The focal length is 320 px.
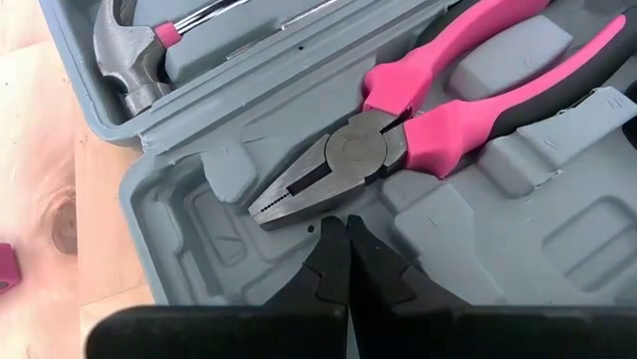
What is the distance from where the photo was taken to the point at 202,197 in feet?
0.376

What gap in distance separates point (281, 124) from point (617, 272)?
0.120 metres

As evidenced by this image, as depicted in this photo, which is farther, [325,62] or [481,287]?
[325,62]

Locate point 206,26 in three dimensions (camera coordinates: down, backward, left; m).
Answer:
(-0.058, -0.118, 0.042)

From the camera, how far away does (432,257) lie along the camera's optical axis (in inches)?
3.74

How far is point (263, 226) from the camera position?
0.105 meters

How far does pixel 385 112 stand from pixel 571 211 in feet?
0.235

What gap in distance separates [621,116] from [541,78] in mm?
26

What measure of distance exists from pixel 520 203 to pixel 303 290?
0.284ft

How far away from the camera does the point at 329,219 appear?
0.104 m

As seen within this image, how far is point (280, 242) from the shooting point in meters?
0.109

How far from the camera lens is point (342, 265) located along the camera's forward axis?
0.239ft

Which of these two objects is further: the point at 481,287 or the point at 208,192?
the point at 208,192

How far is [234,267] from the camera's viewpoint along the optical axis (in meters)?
0.108

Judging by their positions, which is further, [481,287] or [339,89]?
[339,89]

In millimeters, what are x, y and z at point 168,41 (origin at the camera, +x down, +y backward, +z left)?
(-52, -119, 56)

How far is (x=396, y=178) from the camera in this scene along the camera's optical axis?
10.5cm
